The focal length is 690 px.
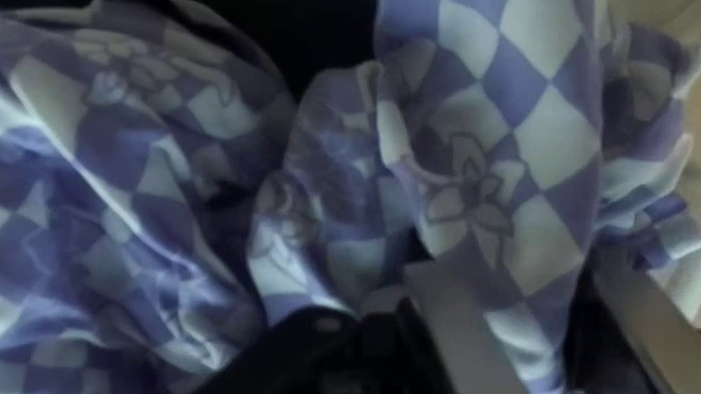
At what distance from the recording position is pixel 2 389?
138 millimetres

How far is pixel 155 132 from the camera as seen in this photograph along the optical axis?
13.8 centimetres

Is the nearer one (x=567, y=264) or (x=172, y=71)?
(x=567, y=264)

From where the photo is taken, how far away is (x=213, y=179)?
5.66 inches

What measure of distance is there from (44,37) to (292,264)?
69 mm

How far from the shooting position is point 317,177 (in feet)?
0.43

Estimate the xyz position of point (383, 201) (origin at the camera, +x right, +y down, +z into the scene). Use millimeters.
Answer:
(6, 1, 130)

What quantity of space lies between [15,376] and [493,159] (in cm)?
10.2

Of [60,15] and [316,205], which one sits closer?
[316,205]

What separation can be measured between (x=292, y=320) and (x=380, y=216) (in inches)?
1.02

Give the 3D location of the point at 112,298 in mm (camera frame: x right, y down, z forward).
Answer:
(-48, 21, 142)

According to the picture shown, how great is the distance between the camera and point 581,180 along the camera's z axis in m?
0.12

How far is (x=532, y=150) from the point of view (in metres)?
0.12

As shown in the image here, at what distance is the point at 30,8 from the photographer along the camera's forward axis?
0.573ft

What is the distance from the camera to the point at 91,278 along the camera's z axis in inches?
5.54

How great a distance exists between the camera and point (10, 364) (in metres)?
0.14

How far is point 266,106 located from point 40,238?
5.4cm

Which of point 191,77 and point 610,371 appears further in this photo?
point 191,77

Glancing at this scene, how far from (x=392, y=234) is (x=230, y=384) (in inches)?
1.70

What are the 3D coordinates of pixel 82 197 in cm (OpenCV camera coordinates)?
(-5.4, 0.0, 14.0)

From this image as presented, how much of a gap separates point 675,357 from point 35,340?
0.12 meters
